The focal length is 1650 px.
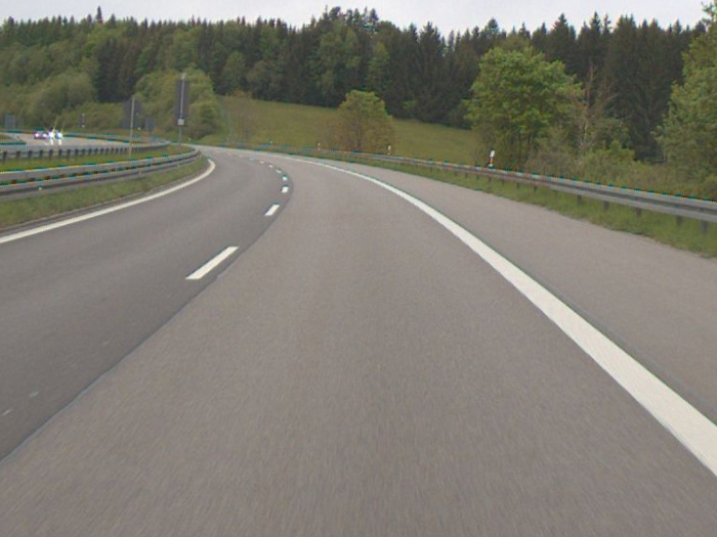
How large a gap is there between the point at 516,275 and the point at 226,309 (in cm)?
547

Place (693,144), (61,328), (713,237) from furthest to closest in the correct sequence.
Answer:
1. (693,144)
2. (713,237)
3. (61,328)

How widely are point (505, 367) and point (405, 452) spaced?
11.0 ft

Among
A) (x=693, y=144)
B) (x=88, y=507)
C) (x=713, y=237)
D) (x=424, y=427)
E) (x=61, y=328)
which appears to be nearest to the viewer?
(x=88, y=507)

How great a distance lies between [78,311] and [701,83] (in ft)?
121

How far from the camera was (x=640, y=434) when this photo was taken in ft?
29.3

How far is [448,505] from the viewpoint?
7.20 m

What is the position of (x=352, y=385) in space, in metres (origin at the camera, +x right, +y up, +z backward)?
(-0.04, -0.71, -10.78)

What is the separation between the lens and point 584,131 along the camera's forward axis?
7895cm

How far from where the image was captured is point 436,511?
7.07 meters

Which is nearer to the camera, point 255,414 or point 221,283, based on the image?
point 255,414

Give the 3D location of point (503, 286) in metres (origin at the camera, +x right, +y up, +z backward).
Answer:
(1.64, -0.20, -18.68)

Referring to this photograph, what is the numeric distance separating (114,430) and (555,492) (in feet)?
9.04

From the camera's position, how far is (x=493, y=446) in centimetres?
868

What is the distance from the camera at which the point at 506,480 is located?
7711mm

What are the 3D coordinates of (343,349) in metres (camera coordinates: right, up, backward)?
(-0.11, -0.59, -12.75)

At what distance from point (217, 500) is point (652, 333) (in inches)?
288

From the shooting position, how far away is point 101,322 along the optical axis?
14744mm

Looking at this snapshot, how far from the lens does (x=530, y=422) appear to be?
9504mm

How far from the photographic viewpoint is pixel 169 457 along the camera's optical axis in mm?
8359

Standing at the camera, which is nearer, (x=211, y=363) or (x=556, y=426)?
(x=556, y=426)

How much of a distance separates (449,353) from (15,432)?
4.25 metres

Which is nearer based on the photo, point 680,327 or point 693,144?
point 680,327
